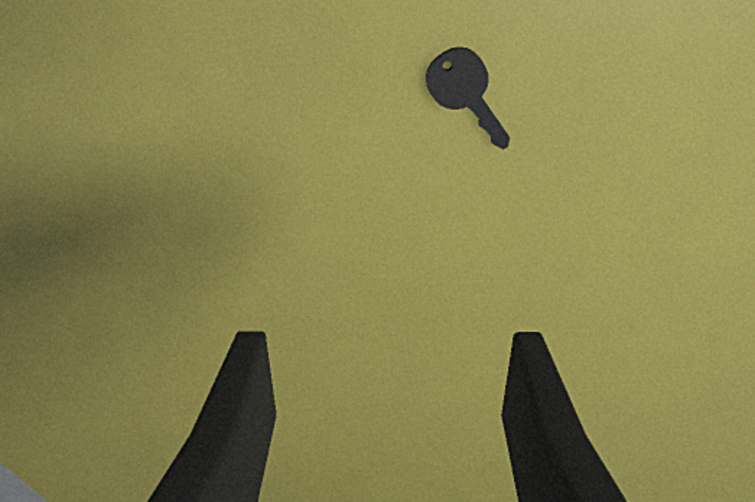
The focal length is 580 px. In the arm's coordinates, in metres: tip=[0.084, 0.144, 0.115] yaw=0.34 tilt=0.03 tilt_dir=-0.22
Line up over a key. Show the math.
Key: pixel (465, 88)
Where the gripper would land: (381, 99)
Gap right in the picture ≈ 0.033 m
Gap up in the picture ≈ 0.005 m
Picture right, in the arm's axes = (cos(yaw), sin(yaw)) = (cos(0.34), sin(0.34)) = (0.943, 0.333)
Picture up, in the arm's axes = (-sin(yaw), cos(yaw)) = (-0.333, 0.943)
Move = gap right × picture right + gap up × picture up = 0.033 × (0.943, 0.333) + 0.005 × (-0.333, 0.943) = (0.029, 0.016) m
Target = tip + move = (0.084, 0.144) + (0.029, 0.016) = (0.113, 0.160) m
Length of the move = √(0.029² + 0.016²) = 0.033 m
Lined up to begin with (within 0.02 m)? 0.033 ≥ 0.02, so no
